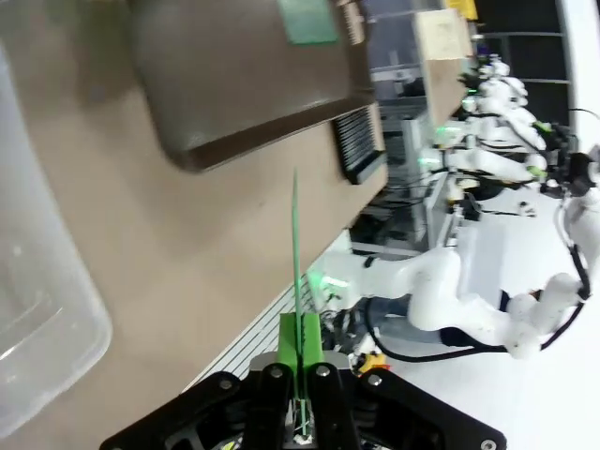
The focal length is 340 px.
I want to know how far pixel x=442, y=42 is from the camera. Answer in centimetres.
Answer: 145.3 centimetres.
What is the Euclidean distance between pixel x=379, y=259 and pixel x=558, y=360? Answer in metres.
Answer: 1.730 metres.
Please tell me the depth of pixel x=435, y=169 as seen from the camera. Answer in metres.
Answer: 1.852 metres.
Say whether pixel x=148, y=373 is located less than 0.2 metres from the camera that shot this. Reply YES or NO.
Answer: NO.
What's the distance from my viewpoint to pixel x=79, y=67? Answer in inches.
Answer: 11.9 inches.
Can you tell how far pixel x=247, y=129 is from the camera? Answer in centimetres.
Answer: 33.7 centimetres.
